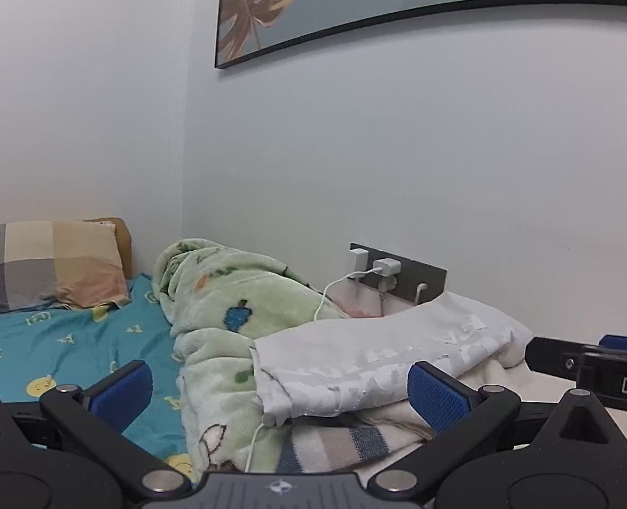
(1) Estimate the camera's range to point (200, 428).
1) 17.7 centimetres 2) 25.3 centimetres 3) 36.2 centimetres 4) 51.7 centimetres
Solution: 4
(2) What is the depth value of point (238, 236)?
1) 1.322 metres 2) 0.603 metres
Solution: 1
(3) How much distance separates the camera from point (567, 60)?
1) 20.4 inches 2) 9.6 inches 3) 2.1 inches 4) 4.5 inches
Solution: 1
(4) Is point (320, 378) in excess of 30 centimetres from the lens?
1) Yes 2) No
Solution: 1
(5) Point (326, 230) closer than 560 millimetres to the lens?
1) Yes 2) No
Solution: 2
